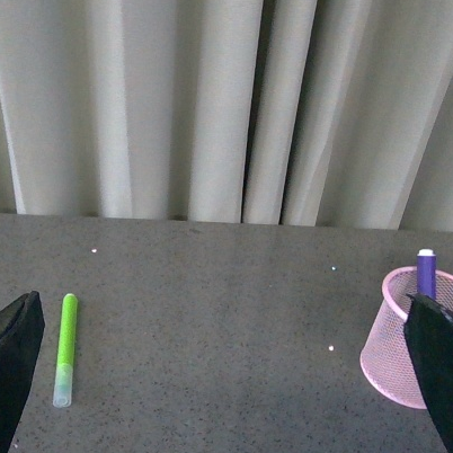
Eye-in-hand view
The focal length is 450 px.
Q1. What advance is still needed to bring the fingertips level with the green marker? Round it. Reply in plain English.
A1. Moving straight along its axis, the tool tip reaches the level of the green marker after 10 inches.

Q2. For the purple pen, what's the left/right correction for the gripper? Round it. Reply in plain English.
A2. The lateral offset of the purple pen from the gripper fingertips is 8 inches to the right.

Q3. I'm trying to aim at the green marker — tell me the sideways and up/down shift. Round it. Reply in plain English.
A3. The end effector points straight at the green marker after shifting 5 inches to the left and 10 inches down.

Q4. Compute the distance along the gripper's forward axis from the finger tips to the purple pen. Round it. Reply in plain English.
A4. Measured along the approach axis, the fingertips are short of the purple pen by 10 inches.

